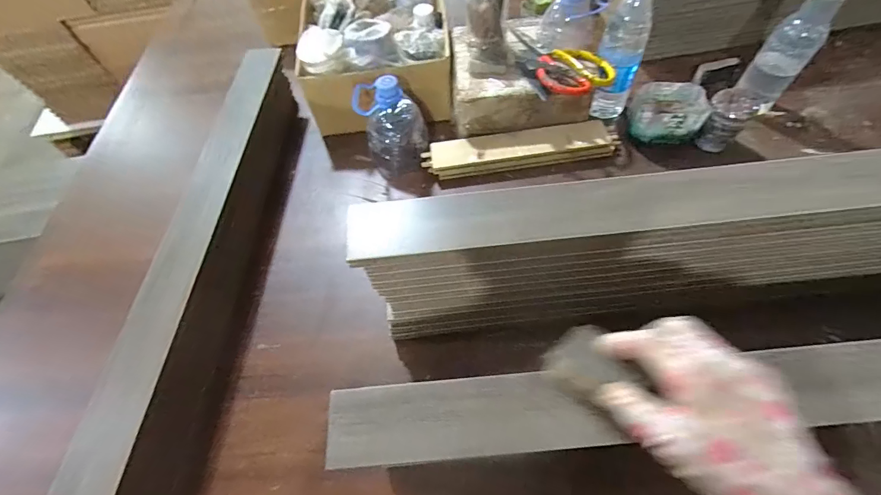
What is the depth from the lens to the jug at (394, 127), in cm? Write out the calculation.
Opposite edges: (377, 78), (416, 171)
True size parallel to the image plane: about 16.2 cm
Size in pixels = sqrt((416 - 377)^2 + (171 - 78)^2) = 101 px
Focal length: about 380 px
Distance = focal length * true size / size in pixels = 380 * 16.2 / 101 = 61.0 cm
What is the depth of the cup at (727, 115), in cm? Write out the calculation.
Opposite edges: (748, 90), (697, 147)
True size parallel to the image plane: about 11.8 cm
Size in pixels = sqrt((748 - 697)^2 + (147 - 90)^2) = 76 px
Distance = focal length * true size / size in pixels = 380 * 11.8 / 76 = 59.0 cm
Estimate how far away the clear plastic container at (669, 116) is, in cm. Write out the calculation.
Opposite edges: (627, 111), (710, 111)
True size parallel to the image plane: about 13.7 cm
Size in pixels = 710 - 627 = 83 px
Distance = focal length * true size / size in pixels = 380 * 13.7 / 83 = 62.7 cm
